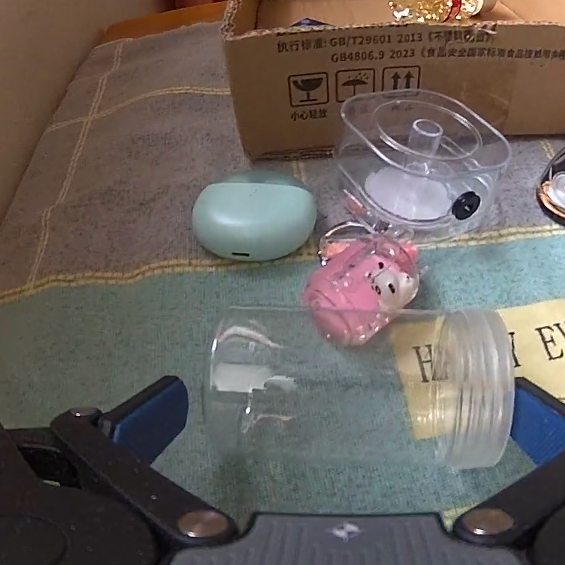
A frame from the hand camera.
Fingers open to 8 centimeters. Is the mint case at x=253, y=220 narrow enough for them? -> yes
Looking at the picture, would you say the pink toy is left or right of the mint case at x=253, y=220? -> right
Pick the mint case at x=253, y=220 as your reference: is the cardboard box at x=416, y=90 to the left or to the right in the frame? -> right
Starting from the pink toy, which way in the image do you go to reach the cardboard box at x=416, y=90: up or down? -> up
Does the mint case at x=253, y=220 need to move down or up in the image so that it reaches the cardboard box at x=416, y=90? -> up
